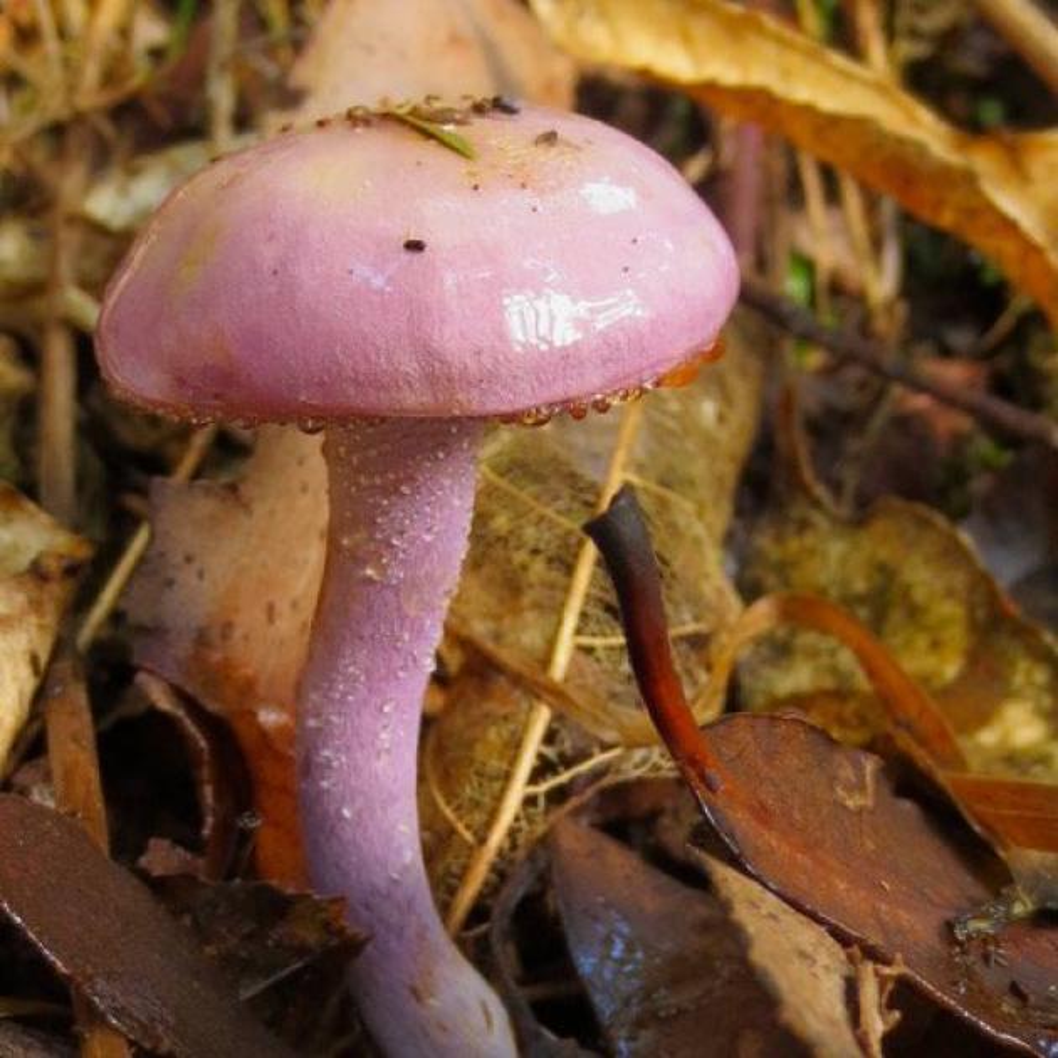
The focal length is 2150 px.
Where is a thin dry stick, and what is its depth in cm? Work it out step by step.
Position in the image: (541, 711)
Endpoints: (455, 932), (637, 403)
Size in pixels = sqrt((637 - 455)**2 + (932 - 403)**2) = 559 px
True size ~ 4.4 cm
Depth = focal length * true size / size in pixels = 2150 * 4.4 / 559 = 16.9 cm
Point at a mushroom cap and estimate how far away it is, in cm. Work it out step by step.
Position in the image: (415, 276)
Endpoints: (103, 306), (728, 246)
Size in pixels = sqrt((728 - 103)**2 + (306 - 246)**2) = 628 px
True size ~ 3.8 cm
Depth = focal length * true size / size in pixels = 2150 * 3.8 / 628 = 13.0 cm
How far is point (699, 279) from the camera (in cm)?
13.5
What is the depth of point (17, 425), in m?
0.187
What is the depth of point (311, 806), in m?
0.156
